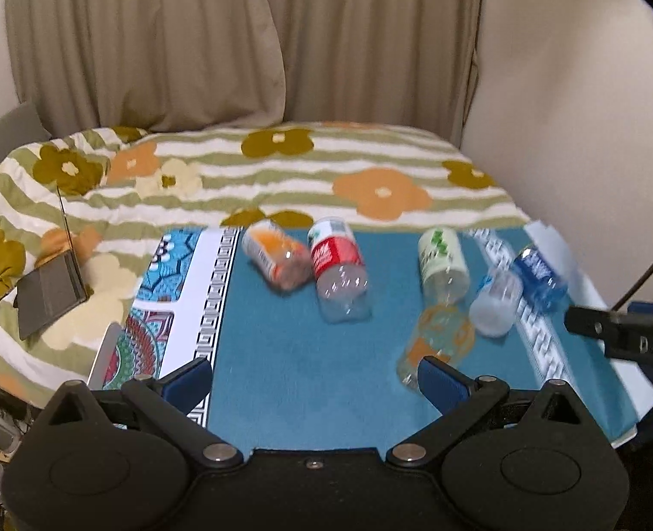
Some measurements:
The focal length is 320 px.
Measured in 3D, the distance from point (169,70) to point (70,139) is 53 centimeters.
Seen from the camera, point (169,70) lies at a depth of 109 centimeters.
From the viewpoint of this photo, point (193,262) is 43 centimeters away.
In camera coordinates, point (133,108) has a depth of 120 centimeters.
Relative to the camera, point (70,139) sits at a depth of 97 centimeters.
